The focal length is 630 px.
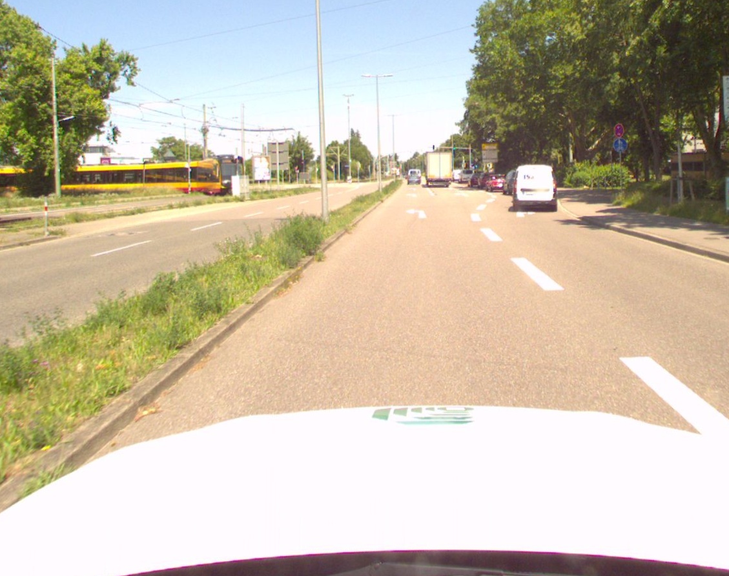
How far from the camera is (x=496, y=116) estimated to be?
71.8 metres

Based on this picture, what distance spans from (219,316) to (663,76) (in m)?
17.4

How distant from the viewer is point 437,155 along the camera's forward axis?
63607 millimetres

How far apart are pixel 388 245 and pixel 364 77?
112 ft

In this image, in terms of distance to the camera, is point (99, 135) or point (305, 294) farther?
point (99, 135)

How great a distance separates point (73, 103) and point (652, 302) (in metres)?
49.7

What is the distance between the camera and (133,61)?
54.2 meters

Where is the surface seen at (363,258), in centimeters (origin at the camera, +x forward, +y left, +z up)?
(1156, -2, 55)

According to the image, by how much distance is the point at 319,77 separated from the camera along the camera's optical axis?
17598mm

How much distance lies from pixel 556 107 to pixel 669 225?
3584 centimetres

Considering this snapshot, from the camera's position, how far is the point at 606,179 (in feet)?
149

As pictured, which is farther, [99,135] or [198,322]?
[99,135]

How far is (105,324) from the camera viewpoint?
20.3 feet

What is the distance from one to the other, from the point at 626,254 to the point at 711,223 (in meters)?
6.05

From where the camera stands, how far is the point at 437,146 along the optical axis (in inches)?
2503

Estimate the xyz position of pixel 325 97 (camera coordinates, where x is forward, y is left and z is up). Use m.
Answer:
(17.84, 1.13, 5.50)

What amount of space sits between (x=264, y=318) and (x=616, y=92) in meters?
30.2

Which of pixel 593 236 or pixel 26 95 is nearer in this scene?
pixel 593 236

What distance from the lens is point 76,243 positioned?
18.0m

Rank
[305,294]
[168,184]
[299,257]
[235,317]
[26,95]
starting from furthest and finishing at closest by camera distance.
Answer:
[168,184], [26,95], [299,257], [305,294], [235,317]

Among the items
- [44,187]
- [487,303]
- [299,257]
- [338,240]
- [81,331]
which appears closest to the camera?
[81,331]

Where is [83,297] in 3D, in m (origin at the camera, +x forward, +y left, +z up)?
(9.05, 3.77, -0.07)

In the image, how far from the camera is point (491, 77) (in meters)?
48.4
